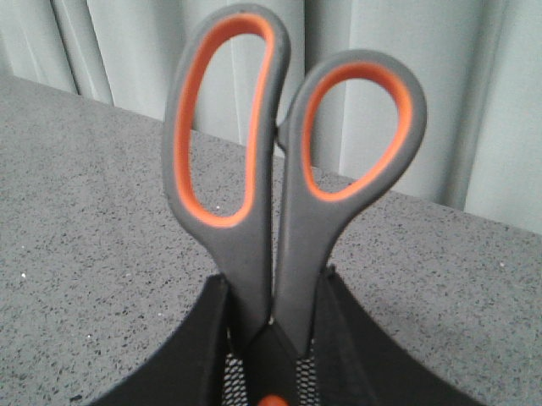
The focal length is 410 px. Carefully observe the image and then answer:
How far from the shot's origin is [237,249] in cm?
11.4

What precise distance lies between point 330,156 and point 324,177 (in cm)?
3.3

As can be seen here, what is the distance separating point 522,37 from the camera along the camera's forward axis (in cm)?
28.5

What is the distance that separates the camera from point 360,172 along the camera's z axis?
0.397 meters

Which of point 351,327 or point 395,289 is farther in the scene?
point 395,289

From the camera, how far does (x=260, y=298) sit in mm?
114

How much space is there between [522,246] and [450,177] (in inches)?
3.25

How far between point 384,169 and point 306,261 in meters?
0.039

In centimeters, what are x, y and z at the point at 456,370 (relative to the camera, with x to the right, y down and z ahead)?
(10.3, 9.9, 23.7)

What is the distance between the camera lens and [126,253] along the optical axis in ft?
1.019

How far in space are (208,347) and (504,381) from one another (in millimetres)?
220

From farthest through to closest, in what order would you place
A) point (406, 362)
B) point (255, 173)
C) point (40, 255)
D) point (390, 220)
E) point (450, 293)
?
1. point (390, 220)
2. point (40, 255)
3. point (450, 293)
4. point (255, 173)
5. point (406, 362)

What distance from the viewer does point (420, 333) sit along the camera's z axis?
0.839ft

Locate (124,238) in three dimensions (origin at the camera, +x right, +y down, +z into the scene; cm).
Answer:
(-11.6, 3.5, 32.4)

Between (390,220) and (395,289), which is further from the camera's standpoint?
(390,220)

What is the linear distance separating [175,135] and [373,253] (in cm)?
22.5

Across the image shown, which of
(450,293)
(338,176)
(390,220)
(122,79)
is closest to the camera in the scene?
(450,293)

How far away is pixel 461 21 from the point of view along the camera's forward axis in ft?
0.998

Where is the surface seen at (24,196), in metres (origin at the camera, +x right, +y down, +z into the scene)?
(-0.220, 0.002, 0.368)

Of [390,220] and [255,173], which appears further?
[390,220]

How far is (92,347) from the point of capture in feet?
0.807

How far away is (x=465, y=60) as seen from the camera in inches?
12.63

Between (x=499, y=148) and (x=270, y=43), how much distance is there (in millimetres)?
273
